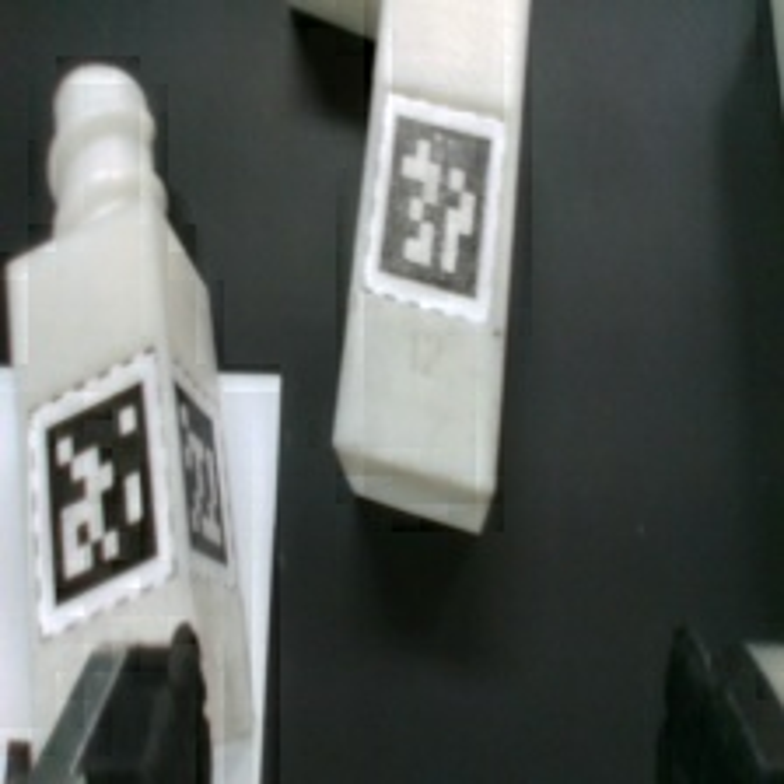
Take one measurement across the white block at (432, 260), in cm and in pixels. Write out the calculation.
Physical size ≈ 3.0 cm
Edge pixels: (354, 255), (508, 266)
Size in the image = sqrt((508 - 354)^2 + (266 - 255)^2) = 154 px
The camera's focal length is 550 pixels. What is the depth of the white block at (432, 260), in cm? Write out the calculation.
Distance from the camera = focal length * physical size / size in the image = 550 * 3.0 / 154 = 10.7 cm
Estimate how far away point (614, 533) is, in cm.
12.6
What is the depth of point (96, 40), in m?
0.156
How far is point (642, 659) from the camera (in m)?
0.121
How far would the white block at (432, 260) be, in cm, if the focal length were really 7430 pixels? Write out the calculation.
Distance from the camera = focal length * physical size / size in the image = 7430 * 3.0 / 154 = 144.7 cm
